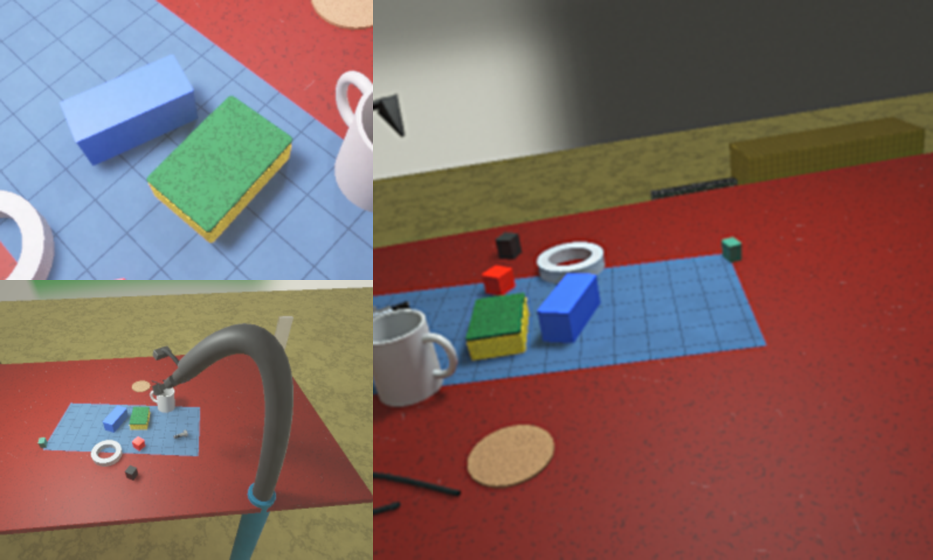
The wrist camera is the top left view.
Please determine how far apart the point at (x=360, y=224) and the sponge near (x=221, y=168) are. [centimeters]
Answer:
13.1
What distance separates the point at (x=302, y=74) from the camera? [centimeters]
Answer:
46.7
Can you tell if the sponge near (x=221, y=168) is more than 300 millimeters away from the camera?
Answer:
yes
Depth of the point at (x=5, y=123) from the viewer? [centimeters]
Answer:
47.9
